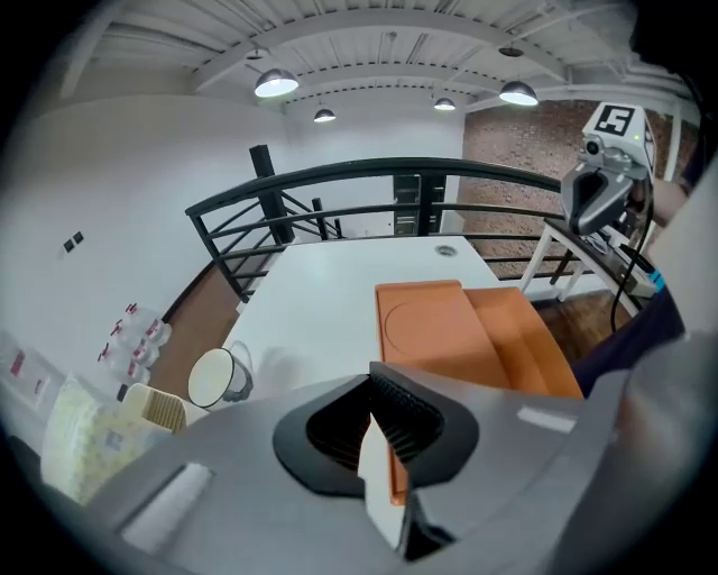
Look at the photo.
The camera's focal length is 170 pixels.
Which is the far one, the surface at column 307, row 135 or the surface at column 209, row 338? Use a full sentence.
Measured from the camera, the farther of the surface at column 307, row 135 and the surface at column 209, row 338 is the surface at column 307, row 135.

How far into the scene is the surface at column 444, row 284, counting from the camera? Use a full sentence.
The z-distance from the camera to the surface at column 444, row 284 is 25 cm.

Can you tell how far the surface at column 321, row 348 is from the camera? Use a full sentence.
Along the camera's viewing axis, the surface at column 321, row 348 is 27 cm out.

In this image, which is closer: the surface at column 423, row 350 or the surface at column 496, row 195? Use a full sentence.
Of the surface at column 423, row 350 and the surface at column 496, row 195, the shallower in depth is the surface at column 423, row 350.

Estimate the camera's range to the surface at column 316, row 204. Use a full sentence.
The range from the camera to the surface at column 316, row 204 is 321 cm.

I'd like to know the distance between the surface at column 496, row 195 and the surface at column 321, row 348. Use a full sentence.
Going straight from the surface at column 496, row 195 to the surface at column 321, row 348 covers 475 cm.

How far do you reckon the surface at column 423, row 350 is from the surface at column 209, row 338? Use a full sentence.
The estimated distance from the surface at column 209, row 338 to the surface at column 423, row 350 is 228 cm.

